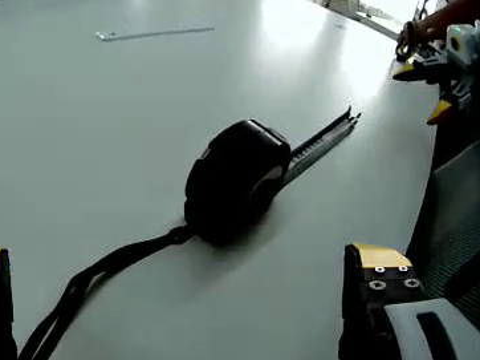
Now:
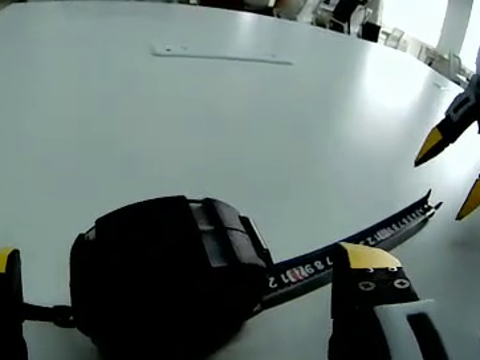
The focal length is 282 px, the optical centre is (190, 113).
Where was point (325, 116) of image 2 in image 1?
[256, 66]
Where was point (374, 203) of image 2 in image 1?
[312, 119]
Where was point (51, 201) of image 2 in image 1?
[107, 168]
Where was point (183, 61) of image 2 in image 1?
[130, 41]
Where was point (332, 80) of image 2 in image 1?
[249, 36]
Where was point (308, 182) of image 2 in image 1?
[264, 113]
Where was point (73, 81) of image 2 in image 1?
[52, 75]
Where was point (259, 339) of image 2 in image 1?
[285, 206]
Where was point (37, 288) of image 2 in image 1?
[143, 229]
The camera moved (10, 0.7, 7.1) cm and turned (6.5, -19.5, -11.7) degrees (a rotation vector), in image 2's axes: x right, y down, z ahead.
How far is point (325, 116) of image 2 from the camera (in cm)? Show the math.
Same point in image 1: (256, 66)
Lens distortion: too large to triangulate
Depth by eye ≈ 37.2 cm
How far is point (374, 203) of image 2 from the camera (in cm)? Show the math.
Same point in image 1: (312, 119)
Lens distortion: too large to triangulate
Depth by eye ≈ 22.4 cm
